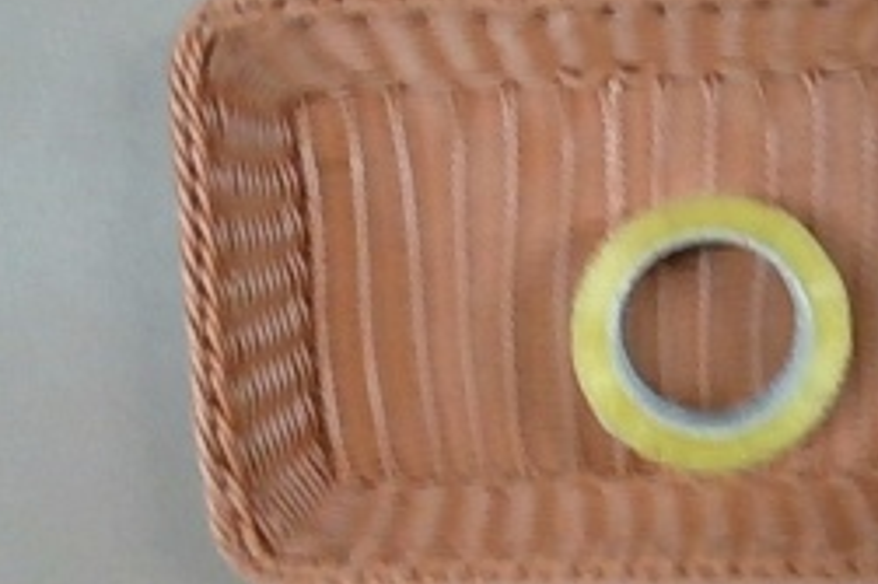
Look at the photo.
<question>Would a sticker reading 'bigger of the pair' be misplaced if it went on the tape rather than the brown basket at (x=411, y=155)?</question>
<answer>yes</answer>
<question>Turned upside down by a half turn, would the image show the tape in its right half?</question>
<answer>no</answer>
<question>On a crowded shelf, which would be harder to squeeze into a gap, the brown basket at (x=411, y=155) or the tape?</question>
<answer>the brown basket</answer>
